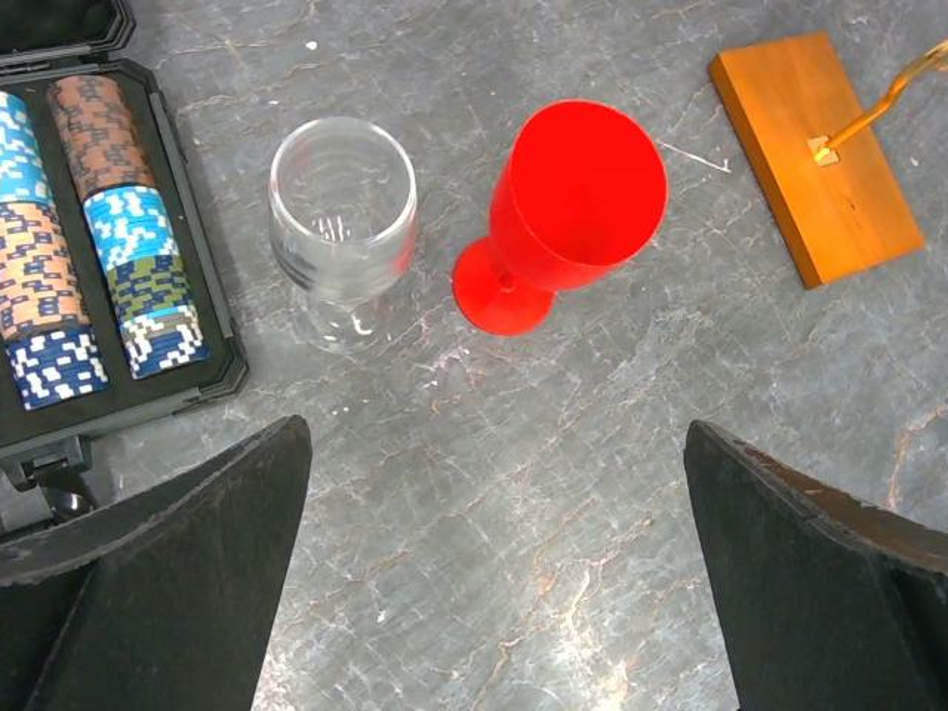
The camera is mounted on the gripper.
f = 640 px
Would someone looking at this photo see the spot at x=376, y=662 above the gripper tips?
no
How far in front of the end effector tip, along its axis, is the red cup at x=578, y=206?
218mm
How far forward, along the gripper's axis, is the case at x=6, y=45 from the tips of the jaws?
285mm
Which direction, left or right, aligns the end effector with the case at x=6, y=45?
left
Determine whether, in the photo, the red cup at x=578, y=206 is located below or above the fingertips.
above
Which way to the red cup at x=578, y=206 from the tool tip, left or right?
right
